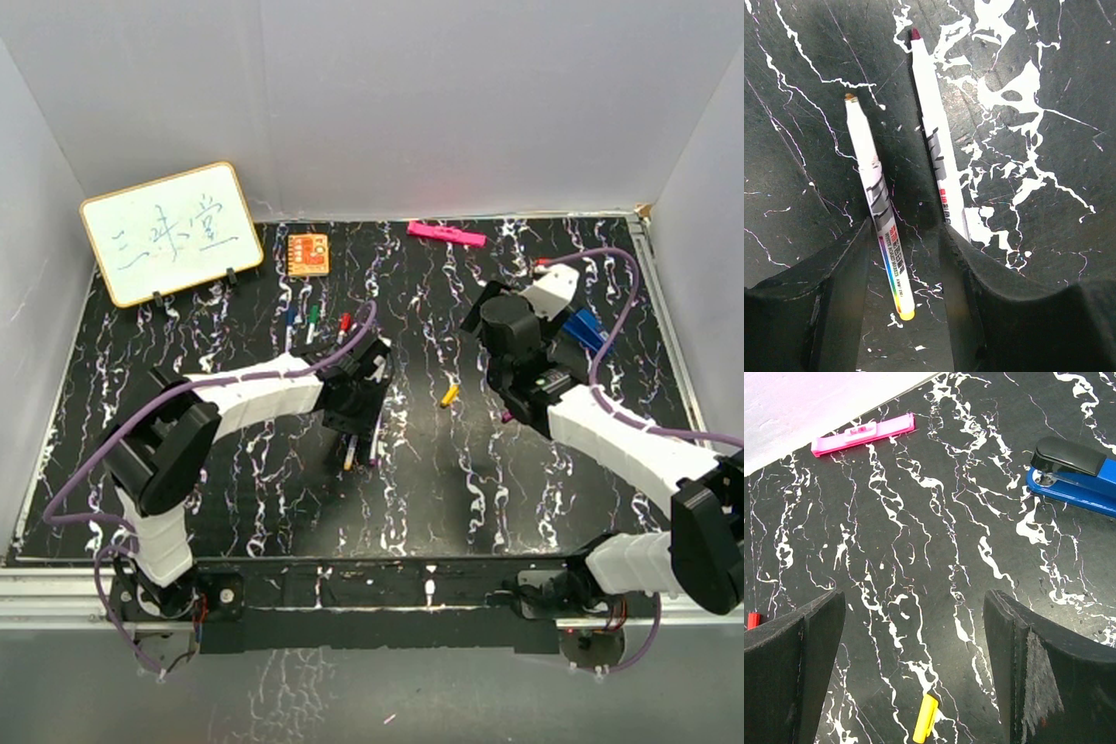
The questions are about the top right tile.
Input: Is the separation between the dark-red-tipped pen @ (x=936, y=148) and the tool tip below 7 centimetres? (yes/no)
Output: Yes.
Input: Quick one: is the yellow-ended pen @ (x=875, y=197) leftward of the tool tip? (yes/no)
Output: Yes.
